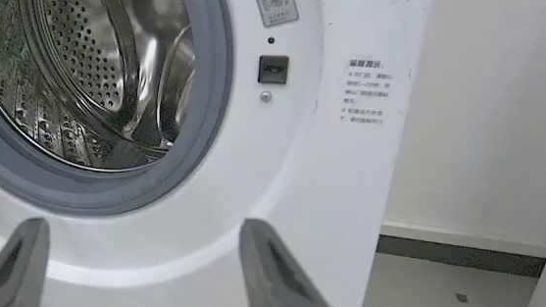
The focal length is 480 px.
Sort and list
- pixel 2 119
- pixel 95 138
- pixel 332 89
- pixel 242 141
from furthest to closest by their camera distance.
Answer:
1. pixel 95 138
2. pixel 2 119
3. pixel 242 141
4. pixel 332 89

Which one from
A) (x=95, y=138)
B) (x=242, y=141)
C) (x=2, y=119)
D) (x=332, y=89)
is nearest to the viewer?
(x=332, y=89)

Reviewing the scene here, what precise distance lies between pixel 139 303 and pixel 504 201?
2.269 ft

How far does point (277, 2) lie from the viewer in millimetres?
379

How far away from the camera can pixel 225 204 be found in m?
0.45

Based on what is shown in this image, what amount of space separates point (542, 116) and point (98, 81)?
709 millimetres

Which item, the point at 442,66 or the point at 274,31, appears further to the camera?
the point at 442,66

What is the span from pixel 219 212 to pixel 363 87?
0.547ft

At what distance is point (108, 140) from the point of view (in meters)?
0.82

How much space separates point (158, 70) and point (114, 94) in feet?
0.31

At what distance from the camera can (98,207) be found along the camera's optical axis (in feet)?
1.55

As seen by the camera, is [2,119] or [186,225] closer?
[186,225]

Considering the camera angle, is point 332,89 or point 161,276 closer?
point 332,89

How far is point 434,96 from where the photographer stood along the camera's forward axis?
2.915 ft

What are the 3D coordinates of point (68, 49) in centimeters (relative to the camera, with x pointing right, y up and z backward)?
(-34.5, 18.4, -79.1)

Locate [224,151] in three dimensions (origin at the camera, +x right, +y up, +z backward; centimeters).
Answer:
(-4.2, 0.2, -43.2)

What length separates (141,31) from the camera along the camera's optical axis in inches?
30.53

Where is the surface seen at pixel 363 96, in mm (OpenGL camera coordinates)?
(61, 40, -380)

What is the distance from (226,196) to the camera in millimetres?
448

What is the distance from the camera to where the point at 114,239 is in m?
0.48

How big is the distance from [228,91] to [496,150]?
63.2cm

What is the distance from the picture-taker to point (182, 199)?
1.497 ft

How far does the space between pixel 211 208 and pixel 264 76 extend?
0.13m
